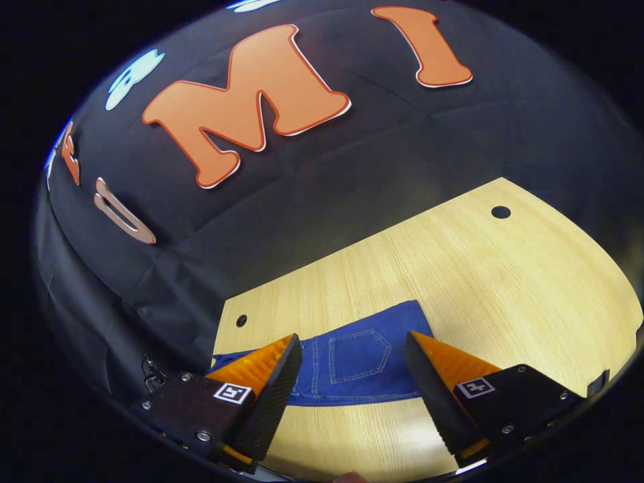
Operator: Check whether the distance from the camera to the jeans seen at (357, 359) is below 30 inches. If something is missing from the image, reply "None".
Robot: yes
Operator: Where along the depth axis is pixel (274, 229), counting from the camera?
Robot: Its depth is about 20.6 inches.
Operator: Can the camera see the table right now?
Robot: yes
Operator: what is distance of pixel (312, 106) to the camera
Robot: I'd say 12.4 inches.
